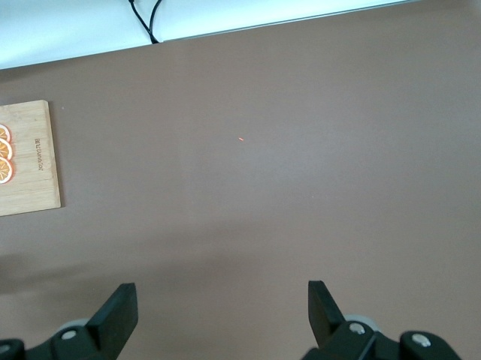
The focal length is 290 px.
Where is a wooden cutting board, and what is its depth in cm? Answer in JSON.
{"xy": [31, 190], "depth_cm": 62.4}
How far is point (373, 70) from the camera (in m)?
0.62
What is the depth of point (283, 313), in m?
0.61
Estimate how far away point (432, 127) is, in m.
0.61
